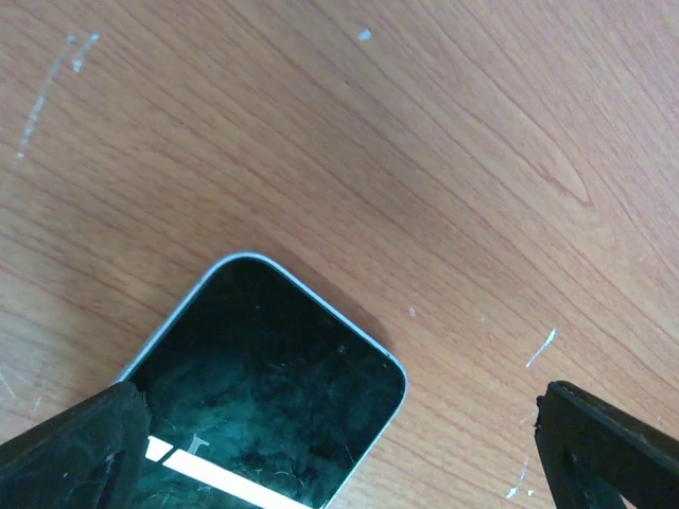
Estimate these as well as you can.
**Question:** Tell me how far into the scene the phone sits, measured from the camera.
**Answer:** 4.7 inches

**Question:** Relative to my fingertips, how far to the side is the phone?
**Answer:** 0.8 inches left

